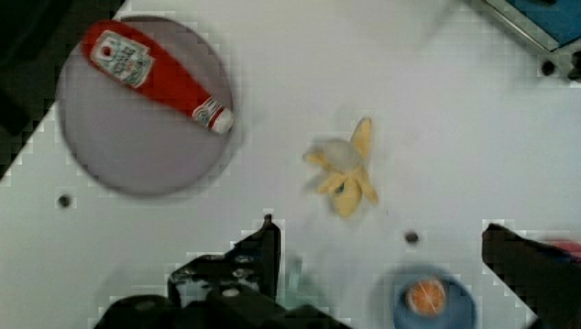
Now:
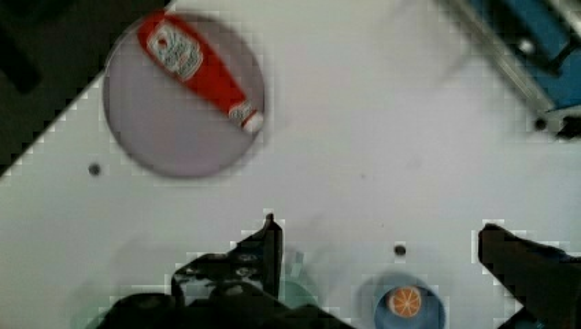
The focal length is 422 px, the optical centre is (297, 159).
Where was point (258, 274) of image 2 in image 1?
on the gripper
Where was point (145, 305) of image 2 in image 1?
on the gripper
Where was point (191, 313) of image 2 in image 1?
on the gripper
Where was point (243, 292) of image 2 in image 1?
on the gripper
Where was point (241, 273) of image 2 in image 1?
on the gripper
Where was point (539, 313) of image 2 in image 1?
on the gripper
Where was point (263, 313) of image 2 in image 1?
on the gripper
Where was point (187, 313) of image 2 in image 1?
on the gripper
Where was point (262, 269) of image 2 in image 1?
on the gripper
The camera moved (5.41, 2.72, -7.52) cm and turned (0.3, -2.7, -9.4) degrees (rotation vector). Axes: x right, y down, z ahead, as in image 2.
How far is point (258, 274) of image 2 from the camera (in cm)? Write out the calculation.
Match in image 1: it moves with the camera, so can't triangulate
Depth by eye ≈ 11.4 cm
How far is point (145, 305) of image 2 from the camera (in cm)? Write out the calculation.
Match in image 1: it moves with the camera, so can't triangulate
Depth by eye ≈ 9.6 cm
